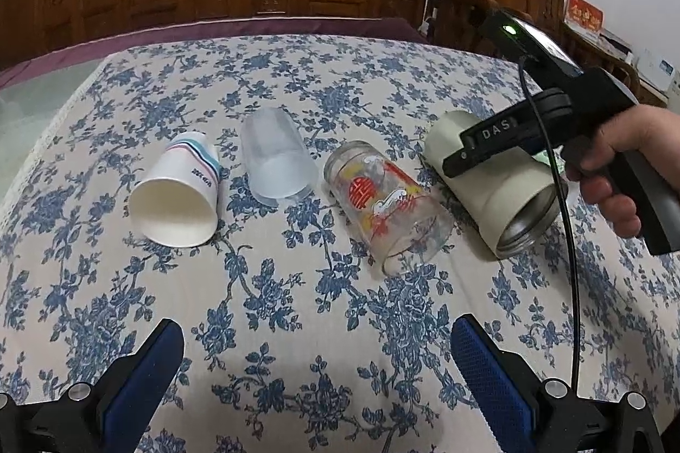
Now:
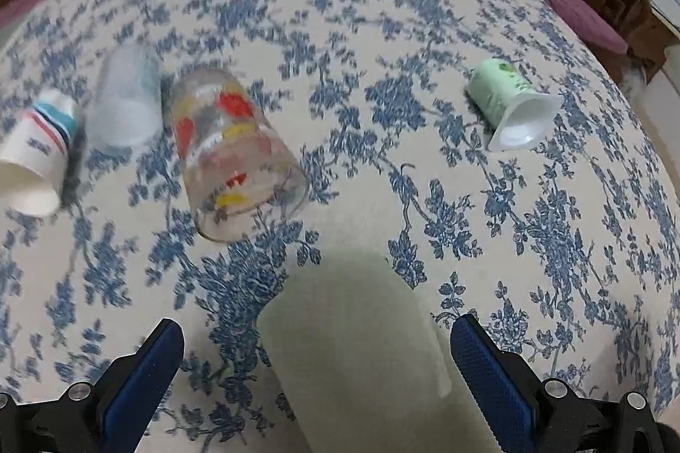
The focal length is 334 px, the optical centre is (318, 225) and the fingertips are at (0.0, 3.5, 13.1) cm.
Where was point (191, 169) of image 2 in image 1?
[382, 214]
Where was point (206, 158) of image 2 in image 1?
[399, 206]
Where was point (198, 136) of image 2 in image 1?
[383, 190]
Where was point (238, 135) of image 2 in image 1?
[416, 194]
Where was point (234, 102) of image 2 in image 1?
[398, 170]
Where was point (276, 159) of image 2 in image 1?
[440, 214]
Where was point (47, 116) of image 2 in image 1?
[199, 153]
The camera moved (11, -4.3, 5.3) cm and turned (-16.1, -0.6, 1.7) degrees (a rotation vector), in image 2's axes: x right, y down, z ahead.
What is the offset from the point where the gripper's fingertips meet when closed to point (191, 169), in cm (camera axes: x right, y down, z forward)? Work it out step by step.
Match in image 1: (382, 214)
Lens distortion: small
Corrected for the turn = (382, 214) rotated by (16.1, 0.6, -1.7) degrees = (387, 114)
Disparity in x = 387 - 191 = 196 px
Pixels from centre = 387 - 318 = 69 px
Depth = (focal length · move right - pixels from centre · move ahead) / disparity = (334 · 11 - 69 · 5.3) / 196 = (3674 - 365.7) / 196 = 3308.3 / 196 = 16.9 cm
Right of the camera ≈ -6.8 cm
Down from the camera ≈ -3.0 cm
From the fingertips = (right, down, depth) - fingertips = (-6.8, -3.0, 16.9) - (0.0, 3.5, 13.1) = (-6.8, -6.5, 3.8) cm
Between the fingers? no
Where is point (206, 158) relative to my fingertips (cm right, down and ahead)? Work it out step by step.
Match in image 1: (399, 206)
Lens distortion: small
Corrected for the turn = (399, 206) rotated by (16.1, 0.6, -1.7) degrees = (406, 105)
Disparity in x = 406 - 206 = 200 px
Pixels from centre = 406 - 318 = 88 px
Depth = (focal length · move right - pixels from centre · move ahead) / disparity = (334 · 11 - 88 · 5.3) / 200 = (3674 - 466.4) / 200 = 3207.6 / 200 = 16.0 cm
Right of the camera ≈ -5.6 cm
Down from the camera ≈ -3.4 cm
From the fingertips = (right, down, depth) - fingertips = (-5.6, -3.4, 16.0) - (0.0, 3.5, 13.1) = (-5.6, -6.9, 2.9) cm
Between the fingers? no
